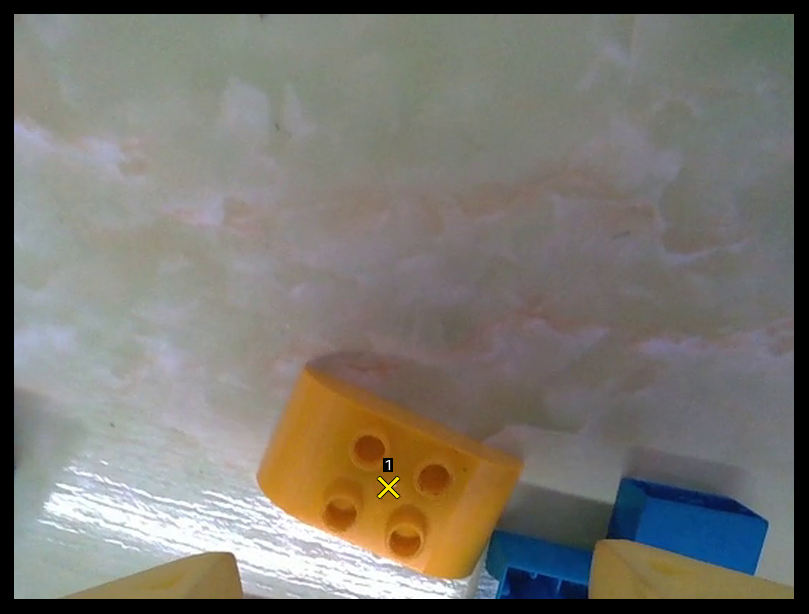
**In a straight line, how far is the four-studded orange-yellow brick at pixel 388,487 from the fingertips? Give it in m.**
roughly 0.04 metres

